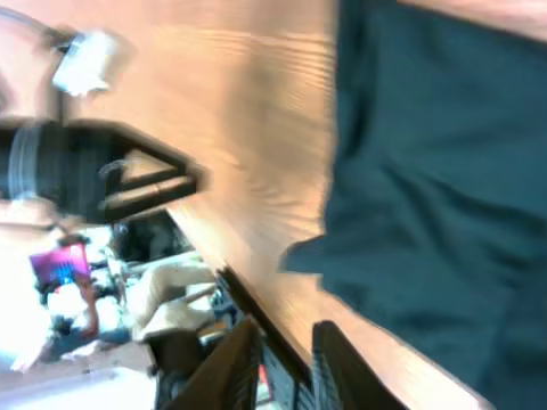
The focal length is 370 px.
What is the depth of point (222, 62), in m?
0.509
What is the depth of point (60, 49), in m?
0.266
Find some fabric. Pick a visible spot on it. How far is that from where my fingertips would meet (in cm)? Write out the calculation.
Where the fingertips would meet: at (283, 339), depth: about 9.5 cm
Fabric: at (483, 246), depth: about 22.4 cm
Ahead = object depth - fingertip depth = 22.4 - 9.5 = 12.9 cm
Right of the fingertips: about 12.2 cm
Down from the fingertips: about -0.9 cm
Distance = sqrt(ahead^2 + right^2 + down^2) = sqrt(12.9^2 + 12.2^2 + (-0.9)^2) = 17.8 cm
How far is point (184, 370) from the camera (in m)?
0.422
